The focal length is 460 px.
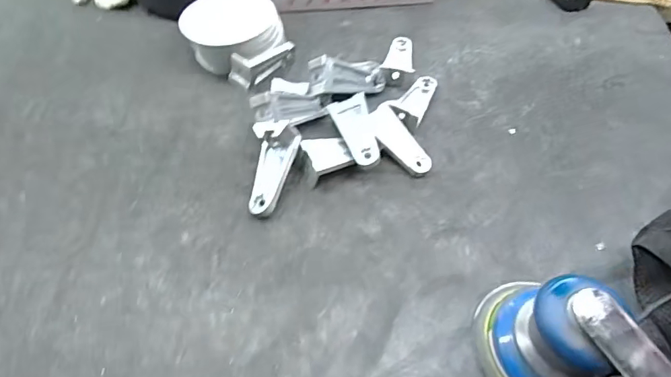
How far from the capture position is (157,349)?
390 mm

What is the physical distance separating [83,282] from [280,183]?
0.20m

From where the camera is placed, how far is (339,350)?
404mm

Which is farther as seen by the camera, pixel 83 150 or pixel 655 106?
pixel 655 106

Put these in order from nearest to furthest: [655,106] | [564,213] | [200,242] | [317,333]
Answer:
[317,333]
[200,242]
[564,213]
[655,106]

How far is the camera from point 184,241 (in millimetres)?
452

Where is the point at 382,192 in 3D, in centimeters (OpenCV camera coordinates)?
(5.0, 0.4, 50.3)

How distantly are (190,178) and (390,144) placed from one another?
8.69 inches

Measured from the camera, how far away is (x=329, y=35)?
0.67 m

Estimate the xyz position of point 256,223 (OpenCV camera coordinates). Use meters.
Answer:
(-0.080, 0.034, 0.470)

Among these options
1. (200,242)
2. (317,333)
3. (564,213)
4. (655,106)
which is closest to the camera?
(317,333)

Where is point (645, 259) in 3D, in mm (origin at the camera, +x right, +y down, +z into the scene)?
(277, 63, 428)

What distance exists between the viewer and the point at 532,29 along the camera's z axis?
0.70m

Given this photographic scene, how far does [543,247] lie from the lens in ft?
1.56

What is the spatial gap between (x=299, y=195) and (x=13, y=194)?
0.953ft

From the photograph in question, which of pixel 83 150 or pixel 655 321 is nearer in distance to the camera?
pixel 655 321

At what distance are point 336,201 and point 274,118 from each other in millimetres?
114

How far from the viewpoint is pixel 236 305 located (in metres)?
0.42

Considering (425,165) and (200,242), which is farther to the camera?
(425,165)

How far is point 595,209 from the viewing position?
1.684 feet

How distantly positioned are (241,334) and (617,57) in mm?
631

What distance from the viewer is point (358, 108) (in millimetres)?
526

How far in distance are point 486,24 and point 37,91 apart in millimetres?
626
